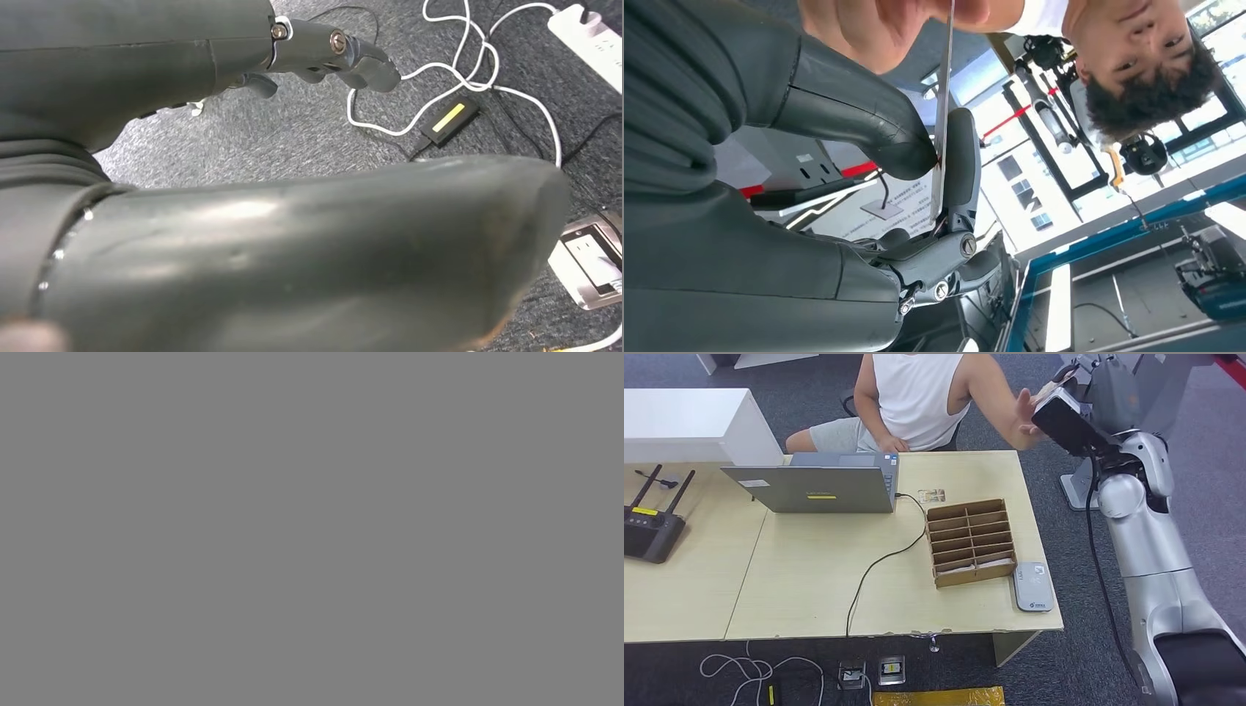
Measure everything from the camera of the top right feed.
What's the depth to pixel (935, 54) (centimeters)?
Approx. 301.9 cm.
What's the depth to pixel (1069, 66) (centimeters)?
Approx. 171.2 cm.
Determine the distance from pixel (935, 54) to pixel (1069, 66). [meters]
Approx. 1.606 m.
